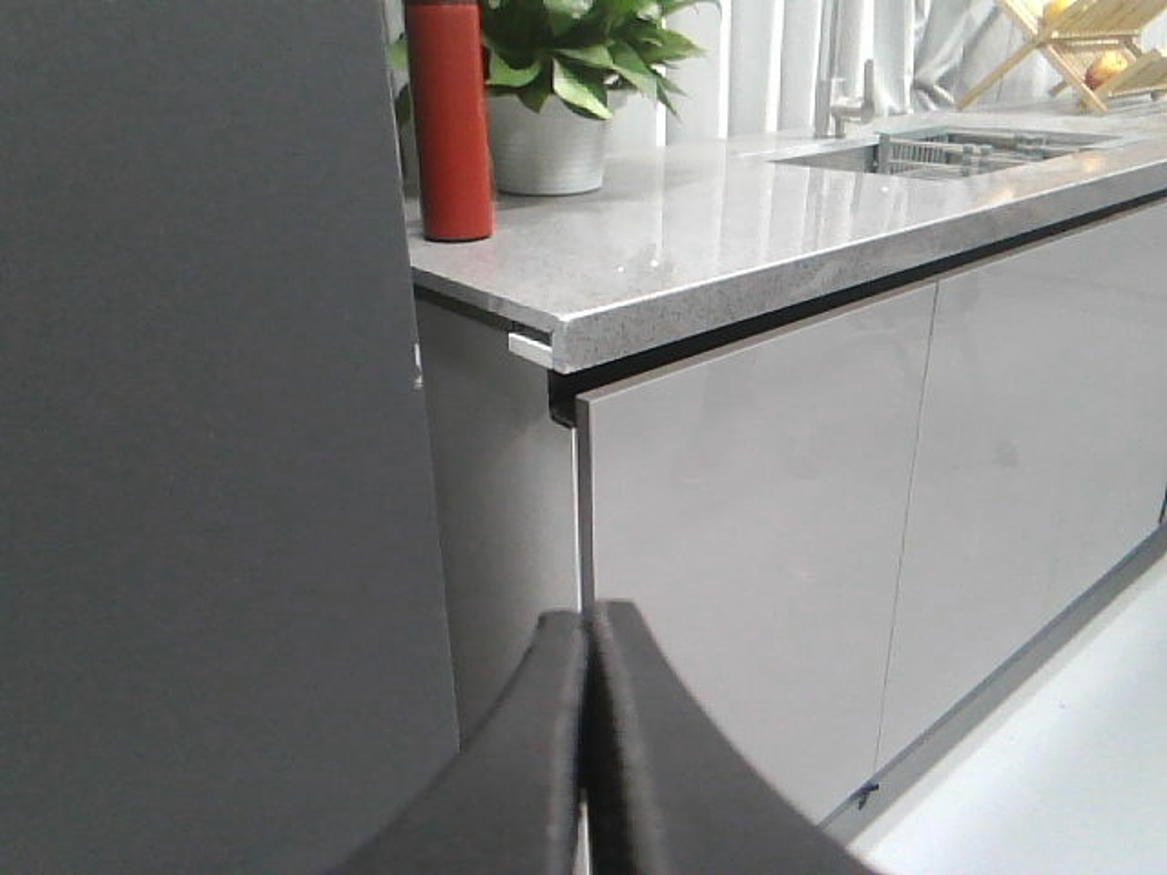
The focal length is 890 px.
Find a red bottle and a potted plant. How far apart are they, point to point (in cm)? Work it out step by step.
Red bottle: at (449, 119), depth ≈ 82.5 cm
Potted plant: at (555, 82), depth ≈ 96.1 cm
Offset in the image plane ≈ 12.5 cm
Depth offset = 96.1 - 82.5 = 13.6 cm
Straight-line distance = sqrt(offset in the image plane^2 + depth offset^2) = sqrt(12.5^2 + 13.6^2) = 18.5 cm
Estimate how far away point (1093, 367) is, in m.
1.389
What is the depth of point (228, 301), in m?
0.466
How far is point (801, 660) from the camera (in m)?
1.038
